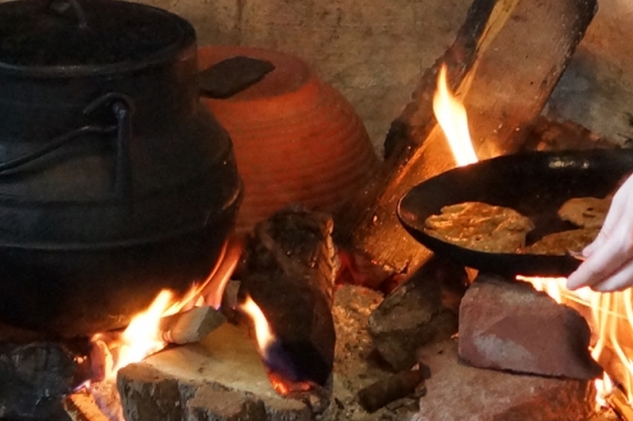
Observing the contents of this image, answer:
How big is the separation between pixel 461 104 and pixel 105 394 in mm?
1028

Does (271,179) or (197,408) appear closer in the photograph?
(197,408)

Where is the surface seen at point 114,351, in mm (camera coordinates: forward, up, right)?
(2518, -247, -354)

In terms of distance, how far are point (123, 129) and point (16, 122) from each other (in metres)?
0.19

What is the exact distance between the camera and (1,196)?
232 cm

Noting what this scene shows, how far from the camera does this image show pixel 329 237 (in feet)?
8.93

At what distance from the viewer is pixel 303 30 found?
3.22 m

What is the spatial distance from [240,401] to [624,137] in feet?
4.43

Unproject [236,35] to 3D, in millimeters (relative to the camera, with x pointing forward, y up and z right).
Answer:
(3211, 397, -181)

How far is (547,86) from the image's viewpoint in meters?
2.98

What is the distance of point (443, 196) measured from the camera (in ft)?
9.25

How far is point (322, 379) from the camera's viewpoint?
2538 mm

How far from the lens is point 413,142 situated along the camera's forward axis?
2.98m

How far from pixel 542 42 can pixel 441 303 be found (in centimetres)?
70

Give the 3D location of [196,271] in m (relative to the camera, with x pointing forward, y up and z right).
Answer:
(2.50, -0.11, -0.21)

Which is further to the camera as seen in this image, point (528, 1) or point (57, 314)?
point (528, 1)

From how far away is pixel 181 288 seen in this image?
2.50m

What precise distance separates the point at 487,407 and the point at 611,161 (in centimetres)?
78

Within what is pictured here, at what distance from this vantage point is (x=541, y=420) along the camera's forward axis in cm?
237

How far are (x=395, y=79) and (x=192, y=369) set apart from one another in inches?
44.7

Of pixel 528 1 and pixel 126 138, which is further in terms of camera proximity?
pixel 528 1
